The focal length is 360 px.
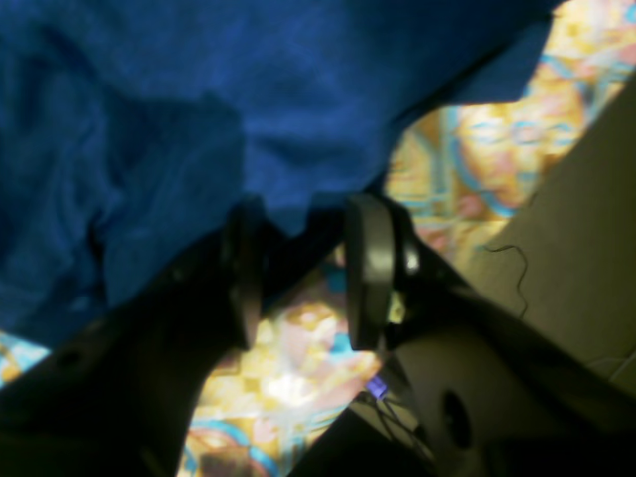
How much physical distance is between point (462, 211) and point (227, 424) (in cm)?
15.6

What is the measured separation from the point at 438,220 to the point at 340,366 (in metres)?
0.089

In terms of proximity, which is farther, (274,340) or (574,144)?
(574,144)

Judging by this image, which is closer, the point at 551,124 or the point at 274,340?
the point at 274,340

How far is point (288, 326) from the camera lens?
0.550 ft

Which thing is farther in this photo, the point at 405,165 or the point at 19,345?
the point at 405,165

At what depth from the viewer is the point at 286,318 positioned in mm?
168

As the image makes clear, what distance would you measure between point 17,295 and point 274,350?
0.101 meters

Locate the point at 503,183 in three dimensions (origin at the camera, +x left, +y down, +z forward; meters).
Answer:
(-0.100, -0.029, 0.194)

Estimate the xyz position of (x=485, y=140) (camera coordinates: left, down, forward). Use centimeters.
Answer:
(-8.8, -5.2, 19.0)

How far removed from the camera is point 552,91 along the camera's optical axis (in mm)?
198

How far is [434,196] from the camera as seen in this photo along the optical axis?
0.607ft

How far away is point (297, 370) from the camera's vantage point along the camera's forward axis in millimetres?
169

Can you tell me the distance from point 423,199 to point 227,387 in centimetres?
13.1

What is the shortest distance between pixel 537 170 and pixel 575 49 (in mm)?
72

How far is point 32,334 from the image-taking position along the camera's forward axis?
131mm

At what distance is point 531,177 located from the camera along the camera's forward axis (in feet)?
0.649

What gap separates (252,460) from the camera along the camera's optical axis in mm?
167

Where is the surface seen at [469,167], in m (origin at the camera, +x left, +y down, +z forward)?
(-0.079, -0.037, 0.189)

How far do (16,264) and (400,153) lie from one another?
16.7cm

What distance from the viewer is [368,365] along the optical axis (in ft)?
0.578
